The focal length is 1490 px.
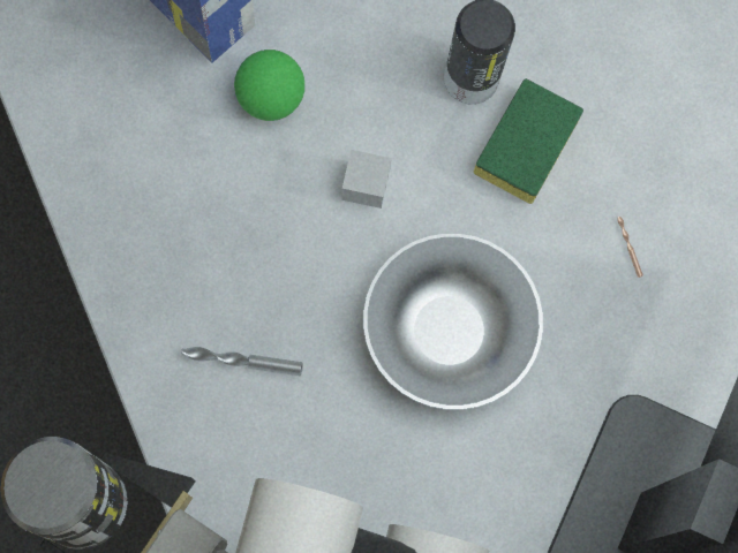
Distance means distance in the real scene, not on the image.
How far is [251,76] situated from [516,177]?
0.26 meters

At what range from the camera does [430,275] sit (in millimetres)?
1382

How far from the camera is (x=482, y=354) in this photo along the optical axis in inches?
54.08

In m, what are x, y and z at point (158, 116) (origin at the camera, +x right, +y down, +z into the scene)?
(-0.201, -0.153, 1.422)

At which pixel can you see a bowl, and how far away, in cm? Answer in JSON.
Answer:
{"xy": [453, 320], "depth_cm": 138.1}

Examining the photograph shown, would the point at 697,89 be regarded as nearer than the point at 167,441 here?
No

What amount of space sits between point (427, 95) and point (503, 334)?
24.6 centimetres

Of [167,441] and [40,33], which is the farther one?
[40,33]

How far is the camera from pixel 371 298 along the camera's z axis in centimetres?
134.2

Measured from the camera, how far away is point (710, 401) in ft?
4.51

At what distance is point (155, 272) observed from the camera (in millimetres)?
1387

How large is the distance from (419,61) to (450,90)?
0.151 ft

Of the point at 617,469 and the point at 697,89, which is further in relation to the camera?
the point at 697,89

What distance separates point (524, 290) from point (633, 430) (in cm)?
16.1

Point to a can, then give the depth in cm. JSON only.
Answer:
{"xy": [63, 493], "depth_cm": 111.1}

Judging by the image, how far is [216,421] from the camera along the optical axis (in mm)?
1356

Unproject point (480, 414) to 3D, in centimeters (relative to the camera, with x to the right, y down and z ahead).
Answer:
(10.2, 12.6, 136.5)

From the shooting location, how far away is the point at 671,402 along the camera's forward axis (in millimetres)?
1373

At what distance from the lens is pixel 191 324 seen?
1376 millimetres
